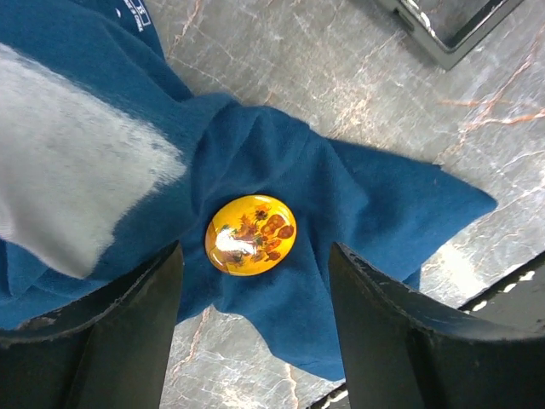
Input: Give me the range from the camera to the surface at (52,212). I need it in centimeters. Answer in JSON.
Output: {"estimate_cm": 7.8}
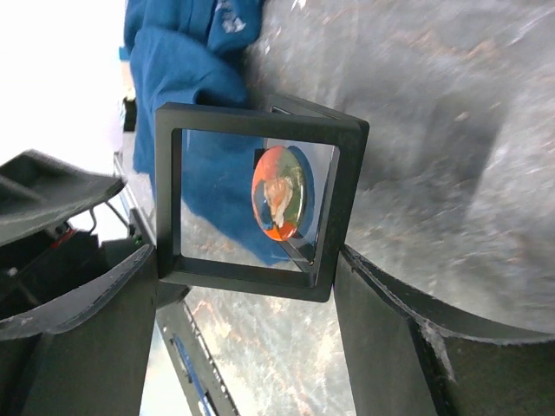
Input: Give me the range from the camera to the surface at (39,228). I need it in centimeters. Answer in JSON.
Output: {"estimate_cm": 16.8}
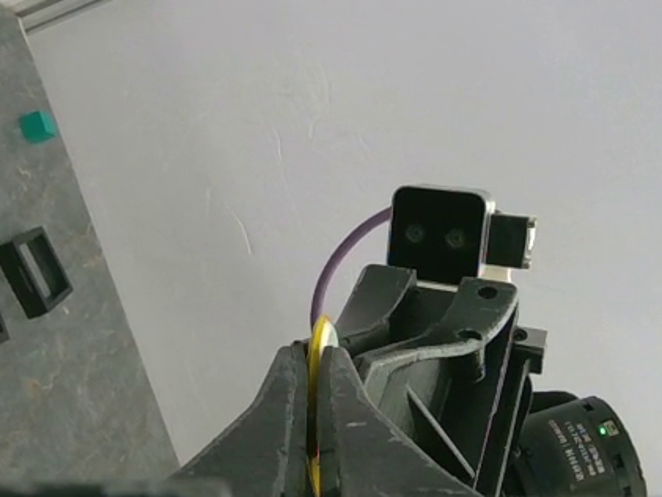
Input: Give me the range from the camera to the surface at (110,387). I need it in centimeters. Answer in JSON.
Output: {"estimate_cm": 69.9}
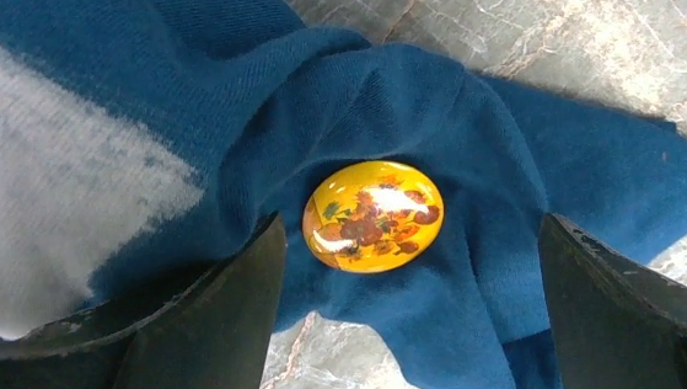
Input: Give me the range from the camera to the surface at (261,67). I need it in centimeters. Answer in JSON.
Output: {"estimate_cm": 10.5}
